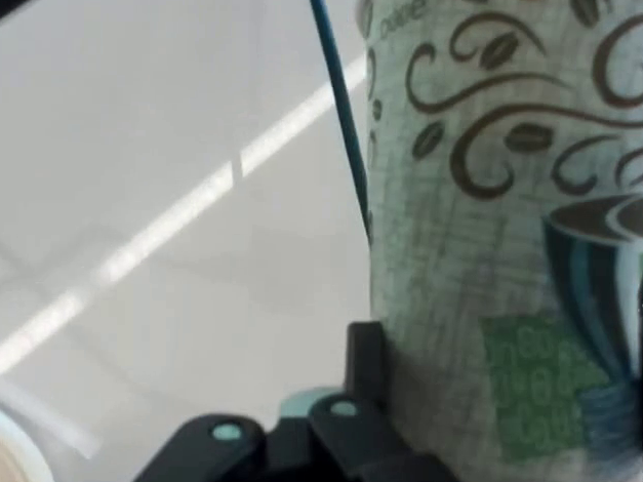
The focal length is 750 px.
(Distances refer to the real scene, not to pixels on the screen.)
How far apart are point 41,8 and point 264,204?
0.184 meters

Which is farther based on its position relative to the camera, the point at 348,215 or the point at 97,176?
the point at 348,215

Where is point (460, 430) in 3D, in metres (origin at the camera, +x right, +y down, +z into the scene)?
(0.027, 0.036, 0.141)

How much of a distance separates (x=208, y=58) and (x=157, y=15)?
4.1cm

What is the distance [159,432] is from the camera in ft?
1.749

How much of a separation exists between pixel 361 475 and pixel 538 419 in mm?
53

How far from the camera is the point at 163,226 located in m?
0.508

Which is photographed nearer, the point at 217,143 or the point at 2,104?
the point at 2,104

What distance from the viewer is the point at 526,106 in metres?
0.135

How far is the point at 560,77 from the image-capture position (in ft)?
0.436

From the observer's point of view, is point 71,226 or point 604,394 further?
point 71,226

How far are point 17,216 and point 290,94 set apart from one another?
0.196 metres

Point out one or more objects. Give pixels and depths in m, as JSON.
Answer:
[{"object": "patterned paper cup", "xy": [517, 174], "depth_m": 0.136}]

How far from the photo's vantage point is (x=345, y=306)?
0.590 metres

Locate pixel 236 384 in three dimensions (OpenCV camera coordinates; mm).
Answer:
(-62, 106, 556)

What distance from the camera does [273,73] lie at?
525 millimetres

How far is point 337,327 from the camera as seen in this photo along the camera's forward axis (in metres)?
0.590

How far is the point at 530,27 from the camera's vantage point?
0.438ft
